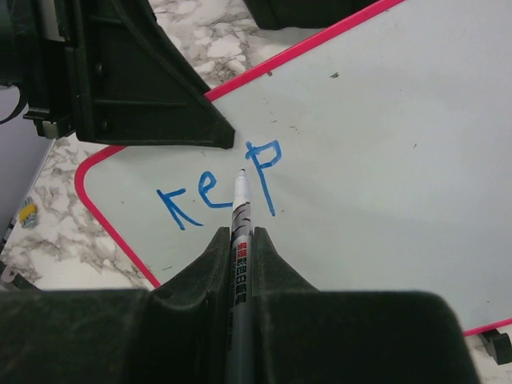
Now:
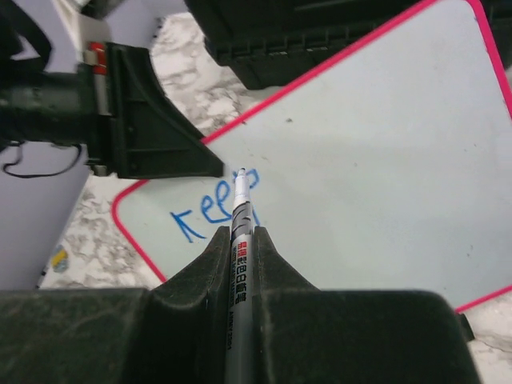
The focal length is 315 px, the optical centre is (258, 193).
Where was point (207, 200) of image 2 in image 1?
[208, 178]
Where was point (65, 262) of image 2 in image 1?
[34, 218]
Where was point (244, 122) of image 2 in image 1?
[270, 73]
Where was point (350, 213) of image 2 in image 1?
[395, 209]
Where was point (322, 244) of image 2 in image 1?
[352, 243]
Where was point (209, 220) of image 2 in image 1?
[208, 204]
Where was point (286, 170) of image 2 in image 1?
[321, 146]
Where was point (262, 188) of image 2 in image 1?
[283, 167]
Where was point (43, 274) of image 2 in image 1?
[11, 226]
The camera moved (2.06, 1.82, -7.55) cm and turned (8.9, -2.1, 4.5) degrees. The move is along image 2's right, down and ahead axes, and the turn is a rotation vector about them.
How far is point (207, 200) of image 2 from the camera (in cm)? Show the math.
Match in image 1: (208, 178)
Lens distortion: small
Corrected for the turn = (208, 178) rotated by (-8.9, 2.1, -4.5) degrees = (220, 231)
Parallax in y = 231 − 200 = 31 px
Pixels from centre = 231 − 193 = 38 px
Depth = (focal length × move down − pixels from centre × move ahead) ÷ parallax = (315 × 1.82 − 38 × (-7.55)) ÷ 31 = (573.3 − (-286.9)) ÷ 31 = 860.2 ÷ 31 = 27.7 cm
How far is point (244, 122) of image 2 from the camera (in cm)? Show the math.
Match in image 1: (270, 73)
Lens distortion: small
Corrected for the turn = (270, 73) rotated by (-8.9, 2.1, -4.5) degrees = (274, 125)
Parallax in x = 274 − 244 = 30 px
Pixels from centre = 274 − 258 = 16 px
Depth = (focal length × move right − pixels from centre × move ahead) ÷ parallax = (315 × 2.06 − 16 × (-7.55)) ÷ 30 = (648.9 − (-120.8)) ÷ 30 = 769.7 ÷ 30 = 25.7 cm
